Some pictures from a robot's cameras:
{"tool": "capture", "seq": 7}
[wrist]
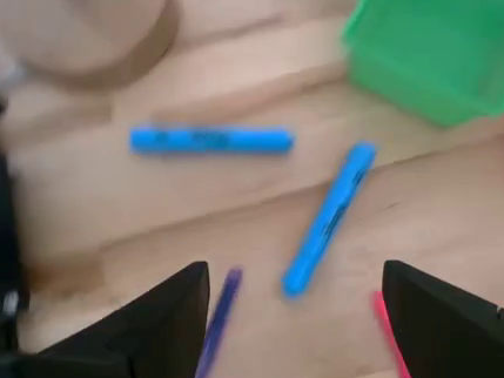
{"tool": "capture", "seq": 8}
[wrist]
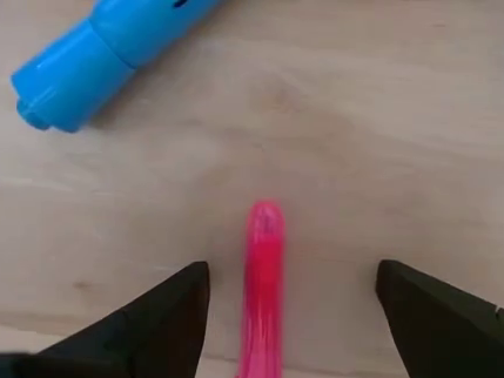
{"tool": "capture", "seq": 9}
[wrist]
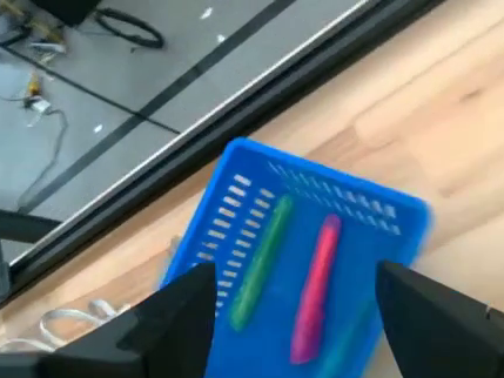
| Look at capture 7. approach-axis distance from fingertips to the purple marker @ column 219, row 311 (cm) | 13.5 |
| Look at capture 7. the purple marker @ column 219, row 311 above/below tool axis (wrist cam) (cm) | down 10.3 |
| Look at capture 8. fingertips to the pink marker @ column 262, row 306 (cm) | left 1.1; down 0.5; back 0.6 |
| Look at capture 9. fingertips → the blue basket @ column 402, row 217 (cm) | 8.7 |
